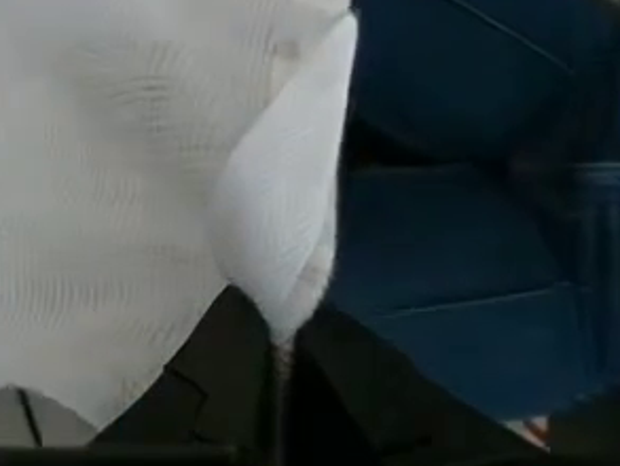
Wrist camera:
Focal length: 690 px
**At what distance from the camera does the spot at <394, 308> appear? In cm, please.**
51.4 centimetres

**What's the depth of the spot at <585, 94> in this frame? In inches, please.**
25.8 inches

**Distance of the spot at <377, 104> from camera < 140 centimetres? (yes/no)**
yes

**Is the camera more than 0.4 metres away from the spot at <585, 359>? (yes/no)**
yes

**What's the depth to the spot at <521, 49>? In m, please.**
0.630 metres

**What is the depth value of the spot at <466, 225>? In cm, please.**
58.9 centimetres

